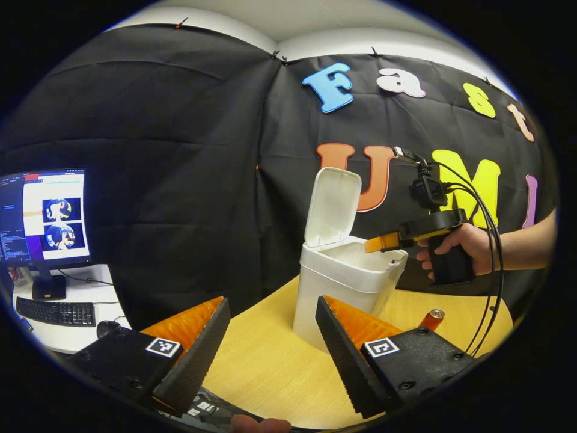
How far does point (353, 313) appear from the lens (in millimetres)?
109

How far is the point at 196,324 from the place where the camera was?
89 mm

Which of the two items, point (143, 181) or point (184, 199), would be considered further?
point (184, 199)

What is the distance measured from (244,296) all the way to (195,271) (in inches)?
12.00

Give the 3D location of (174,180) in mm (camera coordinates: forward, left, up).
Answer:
(593, 410, 152)

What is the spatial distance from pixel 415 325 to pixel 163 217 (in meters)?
0.965

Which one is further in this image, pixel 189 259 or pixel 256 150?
pixel 256 150

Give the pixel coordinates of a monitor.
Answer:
(39, 217)

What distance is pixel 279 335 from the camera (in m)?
0.406

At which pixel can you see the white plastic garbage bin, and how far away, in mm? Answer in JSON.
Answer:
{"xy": [336, 282], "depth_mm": 306}

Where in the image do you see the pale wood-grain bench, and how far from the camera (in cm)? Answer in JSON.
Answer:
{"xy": [267, 366], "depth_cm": 29.5}

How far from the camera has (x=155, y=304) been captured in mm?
603

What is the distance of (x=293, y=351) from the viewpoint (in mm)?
350

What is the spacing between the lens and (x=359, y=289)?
0.269 metres

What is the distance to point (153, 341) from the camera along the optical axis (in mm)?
55

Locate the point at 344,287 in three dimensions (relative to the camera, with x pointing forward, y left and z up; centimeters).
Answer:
(29.3, -9.5, -13.5)

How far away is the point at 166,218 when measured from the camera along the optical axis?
0.604 metres

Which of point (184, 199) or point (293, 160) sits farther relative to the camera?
point (293, 160)

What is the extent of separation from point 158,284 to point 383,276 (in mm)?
795

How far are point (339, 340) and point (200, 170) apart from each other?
72.1 centimetres

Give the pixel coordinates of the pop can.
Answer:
(431, 319)
